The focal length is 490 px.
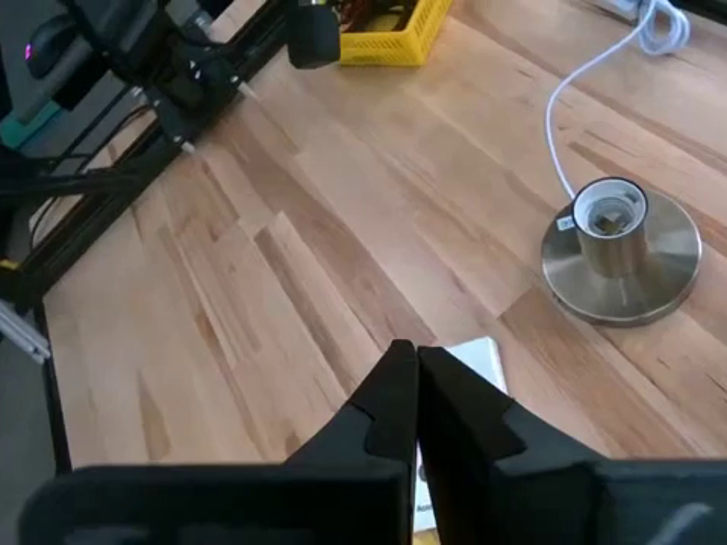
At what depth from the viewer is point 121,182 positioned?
0.68 m

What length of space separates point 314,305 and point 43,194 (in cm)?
42.2

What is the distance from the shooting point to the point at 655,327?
31.2 centimetres

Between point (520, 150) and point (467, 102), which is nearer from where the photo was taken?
point (520, 150)

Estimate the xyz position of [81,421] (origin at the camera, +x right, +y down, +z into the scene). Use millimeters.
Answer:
(-326, 172, 573)

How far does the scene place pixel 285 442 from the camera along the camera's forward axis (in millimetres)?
421

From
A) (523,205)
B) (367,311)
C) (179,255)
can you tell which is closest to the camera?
(523,205)

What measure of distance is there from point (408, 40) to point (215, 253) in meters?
0.31

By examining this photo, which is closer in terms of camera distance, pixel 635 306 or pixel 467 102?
pixel 635 306

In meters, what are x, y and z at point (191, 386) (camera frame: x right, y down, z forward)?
(-0.174, 0.116, 0.503)

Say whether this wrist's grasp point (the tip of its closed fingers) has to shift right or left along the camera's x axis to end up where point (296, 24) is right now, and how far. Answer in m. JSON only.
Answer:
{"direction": "left", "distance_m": 0.066}

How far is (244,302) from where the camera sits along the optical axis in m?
0.51

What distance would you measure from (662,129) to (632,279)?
0.13 metres

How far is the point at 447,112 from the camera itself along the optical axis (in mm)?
473

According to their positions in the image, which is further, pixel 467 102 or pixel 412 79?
pixel 412 79

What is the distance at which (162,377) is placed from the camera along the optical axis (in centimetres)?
53.1

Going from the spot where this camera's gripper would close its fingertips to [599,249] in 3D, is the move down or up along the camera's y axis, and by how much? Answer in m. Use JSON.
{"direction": "up", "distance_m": 0.033}

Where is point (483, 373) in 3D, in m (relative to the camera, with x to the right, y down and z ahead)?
(0.086, 0.072, 0.347)

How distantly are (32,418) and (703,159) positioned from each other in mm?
2814

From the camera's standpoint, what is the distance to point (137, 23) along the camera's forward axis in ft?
1.76

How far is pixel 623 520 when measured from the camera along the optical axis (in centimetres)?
3.6

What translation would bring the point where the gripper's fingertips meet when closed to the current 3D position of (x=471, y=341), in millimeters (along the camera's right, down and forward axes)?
(66, 32, 251)

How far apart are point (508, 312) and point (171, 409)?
1.153 ft

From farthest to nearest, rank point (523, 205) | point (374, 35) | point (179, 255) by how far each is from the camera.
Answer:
point (179, 255) > point (374, 35) > point (523, 205)

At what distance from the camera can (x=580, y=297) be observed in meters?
0.33

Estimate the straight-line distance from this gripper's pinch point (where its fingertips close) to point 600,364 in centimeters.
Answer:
25.9

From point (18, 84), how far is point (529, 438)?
1184mm
